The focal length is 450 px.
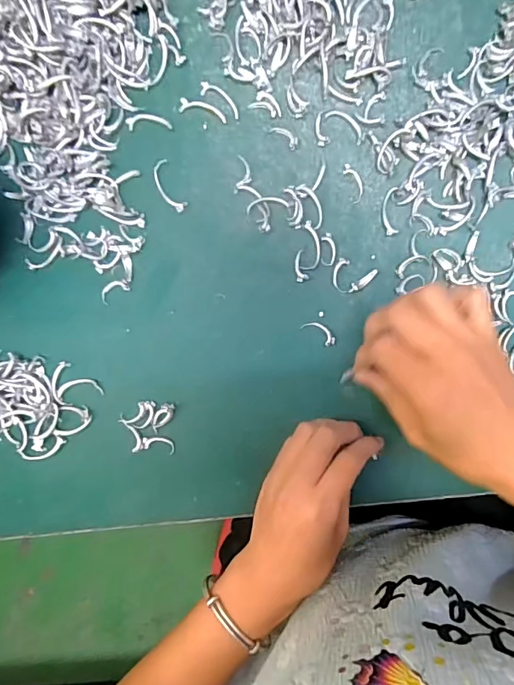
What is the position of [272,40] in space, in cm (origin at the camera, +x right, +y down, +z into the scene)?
(1.3, -18.9, 32.9)

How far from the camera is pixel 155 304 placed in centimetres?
32.9

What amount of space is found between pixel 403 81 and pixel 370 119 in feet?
0.104

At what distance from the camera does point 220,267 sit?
1.072 feet

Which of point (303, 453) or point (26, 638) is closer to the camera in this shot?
point (303, 453)

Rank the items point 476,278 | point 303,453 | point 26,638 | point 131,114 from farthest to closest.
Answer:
1. point 26,638
2. point 131,114
3. point 476,278
4. point 303,453

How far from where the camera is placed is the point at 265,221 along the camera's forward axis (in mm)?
323

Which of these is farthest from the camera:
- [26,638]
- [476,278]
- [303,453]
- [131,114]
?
[26,638]

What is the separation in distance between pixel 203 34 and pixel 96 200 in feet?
0.418

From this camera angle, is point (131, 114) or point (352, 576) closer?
point (352, 576)

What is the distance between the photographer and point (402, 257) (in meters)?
0.312

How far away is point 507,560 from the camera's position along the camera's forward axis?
1.056 ft

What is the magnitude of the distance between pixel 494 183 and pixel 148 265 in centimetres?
23.7

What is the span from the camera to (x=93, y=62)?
331 millimetres

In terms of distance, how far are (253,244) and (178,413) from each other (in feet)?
0.419

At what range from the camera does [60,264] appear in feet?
1.094

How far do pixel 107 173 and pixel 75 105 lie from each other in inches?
1.64

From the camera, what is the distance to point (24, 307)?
0.340 metres

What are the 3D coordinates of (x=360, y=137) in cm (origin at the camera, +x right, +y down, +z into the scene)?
(7.1, -13.0, 32.1)

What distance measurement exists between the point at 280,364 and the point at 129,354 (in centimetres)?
10.6

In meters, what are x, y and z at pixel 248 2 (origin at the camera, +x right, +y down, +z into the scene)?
(-0.002, -0.210, 0.331)

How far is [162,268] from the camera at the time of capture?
0.330m

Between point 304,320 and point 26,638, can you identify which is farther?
point 26,638
